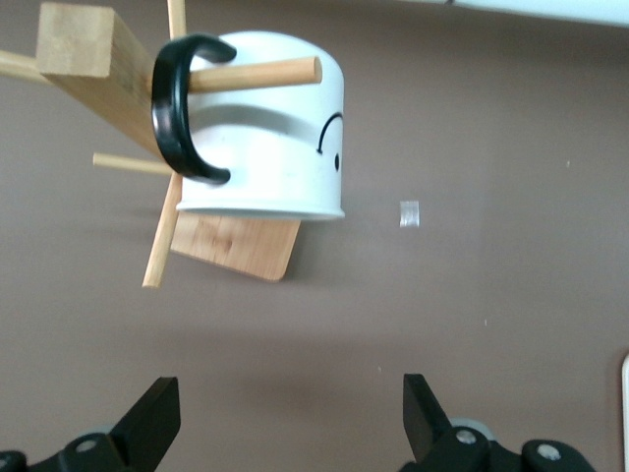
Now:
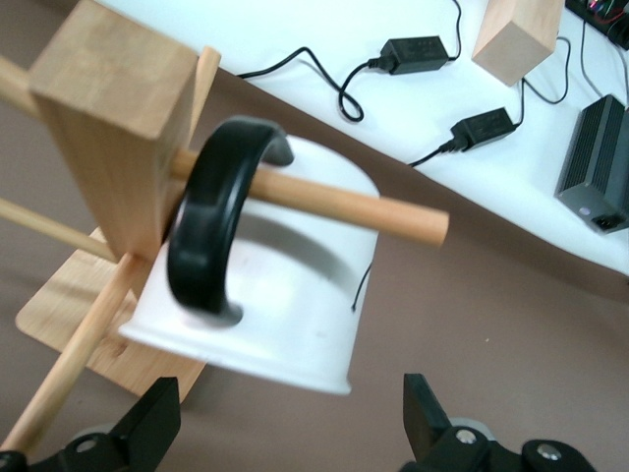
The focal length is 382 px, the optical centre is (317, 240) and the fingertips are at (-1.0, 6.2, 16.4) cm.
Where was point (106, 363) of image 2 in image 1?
[222, 257]
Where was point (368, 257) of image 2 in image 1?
[326, 109]
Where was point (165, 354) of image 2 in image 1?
[263, 237]
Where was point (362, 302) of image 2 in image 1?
[337, 147]
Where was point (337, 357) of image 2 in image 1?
[316, 187]
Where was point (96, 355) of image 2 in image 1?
[214, 253]
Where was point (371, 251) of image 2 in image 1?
[330, 103]
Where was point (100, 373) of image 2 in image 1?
[221, 265]
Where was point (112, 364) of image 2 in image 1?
[226, 256]
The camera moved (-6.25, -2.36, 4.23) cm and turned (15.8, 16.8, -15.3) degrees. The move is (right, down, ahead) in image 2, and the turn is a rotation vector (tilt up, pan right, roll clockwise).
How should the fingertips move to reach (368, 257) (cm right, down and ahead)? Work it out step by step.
Match in image 1: (326, 109)
Lens distortion: small
With the camera's turn undone = (326, 109) rotated by (-15.8, -16.8, 15.3) degrees = (235, 209)
Shift in x = 235 − 368 = -133 px
Pixels from centre = 235 − 317 = -82 px
Depth = (focal length × move right − pixels from centre × move ahead) ÷ shift = (382 × (-6.25) − (-82) × 4.23) ÷ (-133) = (-2387.5 − (-346.86)) ÷ (-133) = -2040.64 ÷ (-133) = 15.3 cm
Right of the camera = (x − centre x) × depth ÷ focal length = (368 − 317) × 15.3 ÷ 382 = 2.0 cm
Down from the camera = (y − centre y) × depth ÷ focal length = (257 − 240) × 15.3 ÷ 382 = 0.7 cm
From the fingertips = (right, down, depth) − fingertips = (2.0, 0.7, 15.3) − (-1.0, 6.2, 16.4) = (3.0, -5.5, -1.1) cm
Between the fingers? no
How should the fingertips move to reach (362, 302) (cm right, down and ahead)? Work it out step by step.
Match in image 1: (337, 147)
Lens distortion: small
With the camera's turn undone = (337, 147) rotated by (-15.8, -16.8, 15.3) degrees = (235, 246)
Shift in x = 235 − 362 = -127 px
Pixels from centre = 235 − 317 = -82 px
Depth = (focal length × move right − pixels from centre × move ahead) ÷ shift = (382 × (-6.25) − (-82) × 4.23) ÷ (-127) = (-2387.5 − (-346.86)) ÷ (-127) = -2040.64 ÷ (-127) = 16.1 cm
Right of the camera = (x − centre x) × depth ÷ focal length = (362 − 317) × 16.1 ÷ 382 = 1.9 cm
Down from the camera = (y − centre y) × depth ÷ focal length = (302 − 240) × 16.1 ÷ 382 = 2.6 cm
From the fingertips = (right, down, depth) − fingertips = (1.9, 2.6, 16.1) − (-1.0, 6.2, 16.4) = (2.9, -3.6, -0.3) cm
Between the fingers? no
